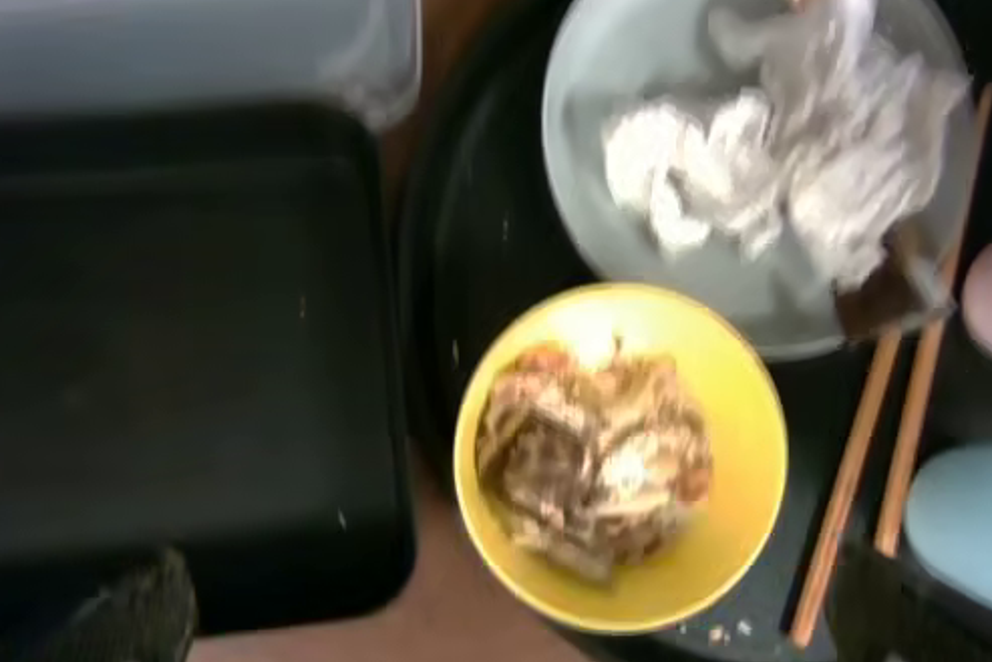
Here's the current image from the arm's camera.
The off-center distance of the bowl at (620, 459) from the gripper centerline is 4.1 cm right.
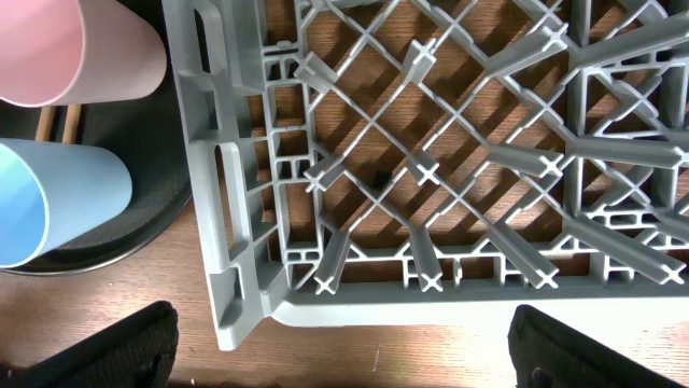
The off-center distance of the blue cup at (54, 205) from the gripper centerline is 16.5 cm left.
